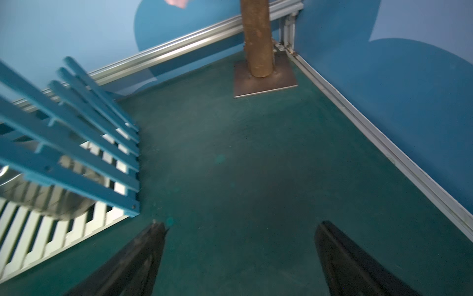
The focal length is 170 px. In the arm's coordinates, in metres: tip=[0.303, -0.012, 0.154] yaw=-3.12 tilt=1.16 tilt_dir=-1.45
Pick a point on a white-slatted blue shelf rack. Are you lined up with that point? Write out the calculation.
White-slatted blue shelf rack: at (86, 113)
Going straight down, the gripper lands at: (261, 262)
Gap right in the picture ~ -0.231 m
Gap up in the picture ~ 0.159 m
Picture right, in the arm's axes = (cos(yaw), sin(yaw)) = (cos(-3.12), sin(-3.12)) = (-1.000, -0.022)
Picture up, in the arm's axes = (-sin(yaw), cos(yaw)) = (0.022, -1.000)
Move = gap right * picture right + gap up * picture up = -0.231 * (-1.000, -0.022) + 0.159 * (0.022, -1.000) = (0.234, -0.154) m
Goal = tip + move = (0.303, -0.012) + (0.234, -0.154) = (0.537, -0.166) m
Distance to move = sqrt(0.234**2 + (-0.154)**2) = 0.280 m
Lined up (within 0.02 m)? 0.280 >= 0.02, so no
